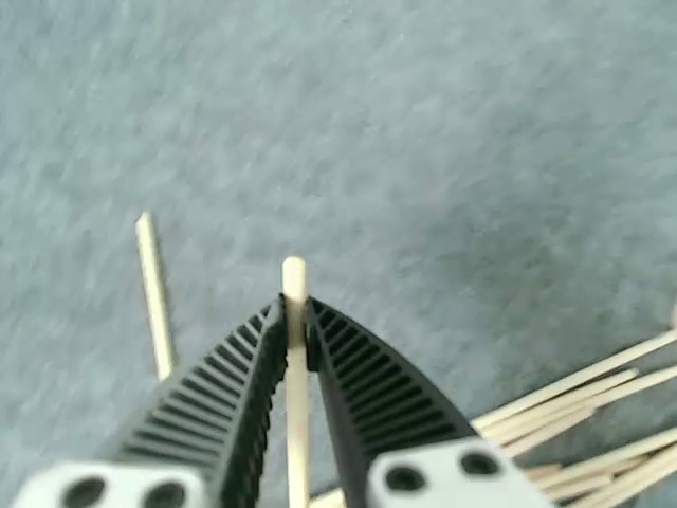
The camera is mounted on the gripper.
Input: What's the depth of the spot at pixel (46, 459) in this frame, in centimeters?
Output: about 27.2cm
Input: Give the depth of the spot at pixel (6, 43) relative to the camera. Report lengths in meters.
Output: about 0.319m
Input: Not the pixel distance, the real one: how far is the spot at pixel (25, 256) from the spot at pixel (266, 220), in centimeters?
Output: about 15.2cm
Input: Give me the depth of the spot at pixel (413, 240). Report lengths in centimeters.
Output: about 27.2cm
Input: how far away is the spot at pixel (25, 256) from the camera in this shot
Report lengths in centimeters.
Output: about 29.6cm
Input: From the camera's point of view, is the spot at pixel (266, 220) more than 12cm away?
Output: yep
